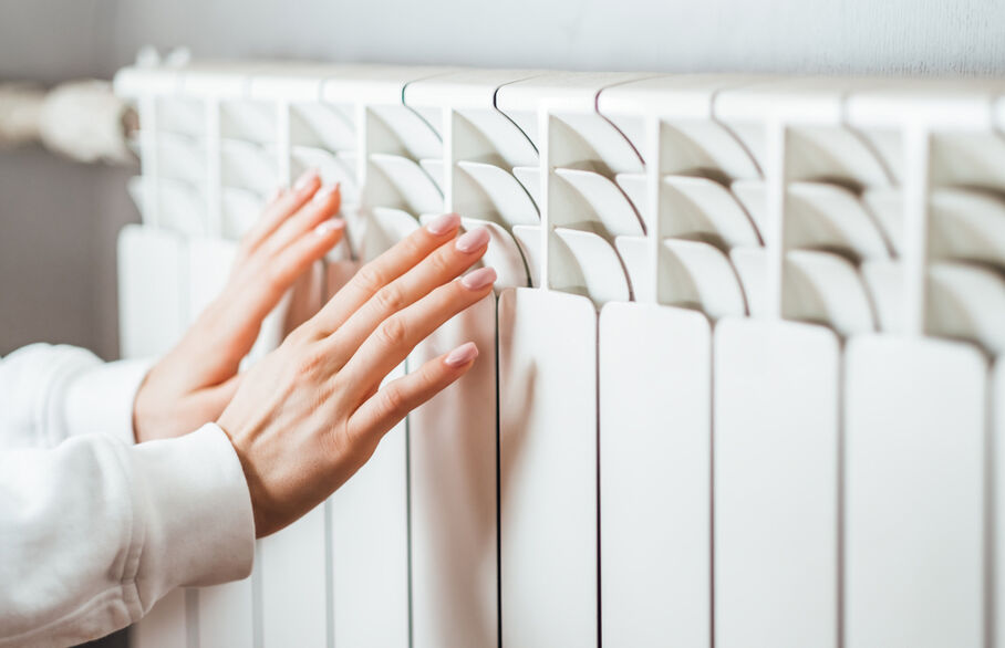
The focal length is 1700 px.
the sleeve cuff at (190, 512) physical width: 7.5 cm
